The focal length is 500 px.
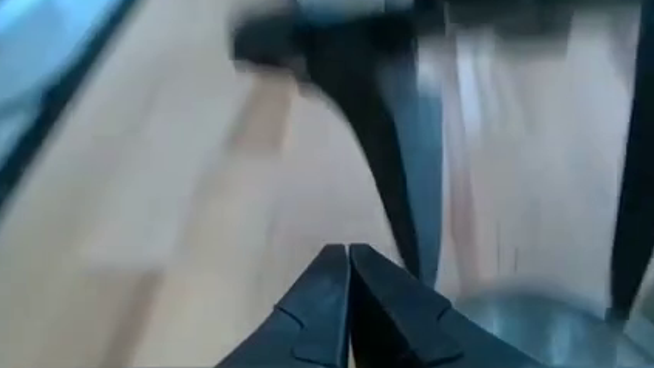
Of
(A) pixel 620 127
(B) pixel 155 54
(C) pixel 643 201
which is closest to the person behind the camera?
(C) pixel 643 201

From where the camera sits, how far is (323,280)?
8.6 cm

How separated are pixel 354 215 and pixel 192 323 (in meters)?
0.083

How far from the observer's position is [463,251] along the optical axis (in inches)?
8.34

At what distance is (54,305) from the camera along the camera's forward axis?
0.204 metres

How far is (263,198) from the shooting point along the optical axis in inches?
9.31

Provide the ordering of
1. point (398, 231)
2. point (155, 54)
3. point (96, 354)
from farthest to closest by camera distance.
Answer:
point (155, 54) > point (96, 354) > point (398, 231)

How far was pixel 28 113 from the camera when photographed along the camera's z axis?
280mm

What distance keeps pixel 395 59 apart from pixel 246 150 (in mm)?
119

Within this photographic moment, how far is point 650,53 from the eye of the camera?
0.370 ft

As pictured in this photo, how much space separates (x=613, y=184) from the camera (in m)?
0.231

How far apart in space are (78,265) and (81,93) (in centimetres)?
12.8

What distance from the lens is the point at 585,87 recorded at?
27.6 centimetres

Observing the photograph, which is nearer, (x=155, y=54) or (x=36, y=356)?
(x=36, y=356)

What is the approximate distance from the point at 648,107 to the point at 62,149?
262 millimetres

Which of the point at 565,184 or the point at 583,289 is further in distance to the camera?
the point at 565,184

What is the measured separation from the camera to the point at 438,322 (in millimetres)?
71

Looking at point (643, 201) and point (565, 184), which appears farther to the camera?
point (565, 184)

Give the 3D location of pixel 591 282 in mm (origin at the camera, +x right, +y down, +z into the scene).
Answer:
(103, 38, 200)

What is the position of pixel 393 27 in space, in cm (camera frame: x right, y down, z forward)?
(2.0, -4.7, 15.3)

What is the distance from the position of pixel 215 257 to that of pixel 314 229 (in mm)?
45

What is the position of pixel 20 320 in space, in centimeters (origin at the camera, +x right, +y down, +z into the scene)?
(-12.5, 5.6, 20.0)

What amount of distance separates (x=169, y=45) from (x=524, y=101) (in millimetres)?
221
